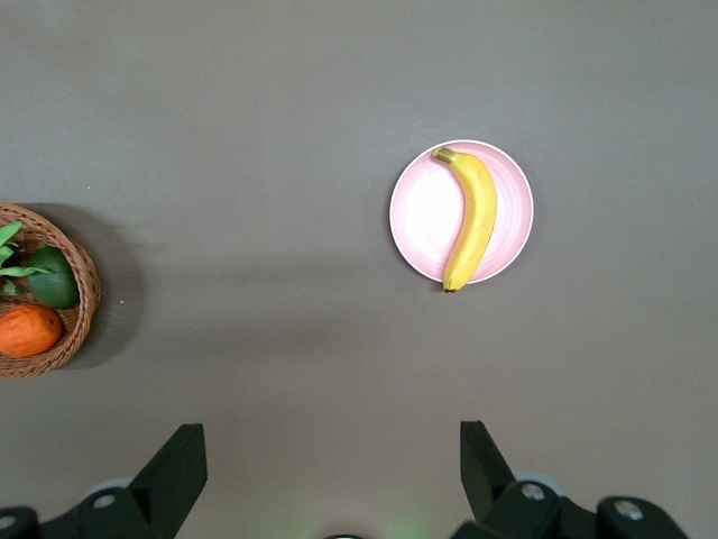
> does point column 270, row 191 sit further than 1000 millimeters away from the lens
No.
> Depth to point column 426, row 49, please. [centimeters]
The depth is 58.4 centimeters.
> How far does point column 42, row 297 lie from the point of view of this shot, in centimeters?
57.3 centimeters from the camera.
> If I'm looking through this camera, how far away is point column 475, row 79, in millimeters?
Close to 589 millimeters.
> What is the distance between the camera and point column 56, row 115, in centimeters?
Estimated at 60.6 centimeters.
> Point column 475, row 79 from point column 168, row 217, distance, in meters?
My estimate is 0.473 meters.
